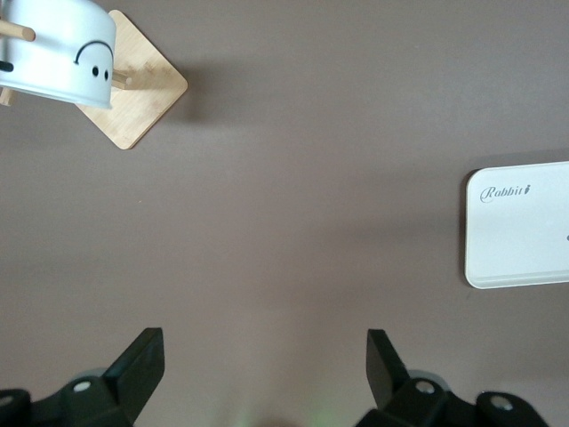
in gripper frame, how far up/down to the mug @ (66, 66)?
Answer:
Up by 18.1 cm.
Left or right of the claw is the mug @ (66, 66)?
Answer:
Left.
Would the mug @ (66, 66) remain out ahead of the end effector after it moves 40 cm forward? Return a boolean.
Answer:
False
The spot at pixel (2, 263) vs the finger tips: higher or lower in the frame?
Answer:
Higher.
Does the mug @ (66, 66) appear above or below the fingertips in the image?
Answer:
Above.
